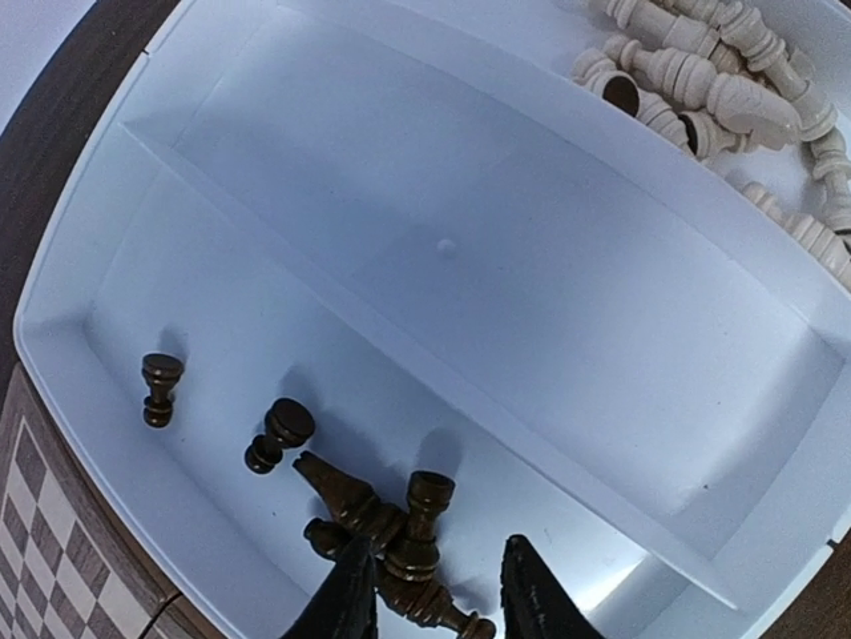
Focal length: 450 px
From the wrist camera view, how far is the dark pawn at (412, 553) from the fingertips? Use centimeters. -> 3.3 centimeters
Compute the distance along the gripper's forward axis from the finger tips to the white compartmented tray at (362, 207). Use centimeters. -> 8.1 centimeters
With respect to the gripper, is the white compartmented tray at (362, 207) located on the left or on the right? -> left
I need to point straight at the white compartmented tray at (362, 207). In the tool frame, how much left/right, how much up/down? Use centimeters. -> left by 2.4 centimeters / up by 6.2 centimeters
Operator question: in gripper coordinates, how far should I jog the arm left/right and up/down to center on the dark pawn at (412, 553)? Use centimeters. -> left by 0.7 centimeters / down by 2.6 centimeters
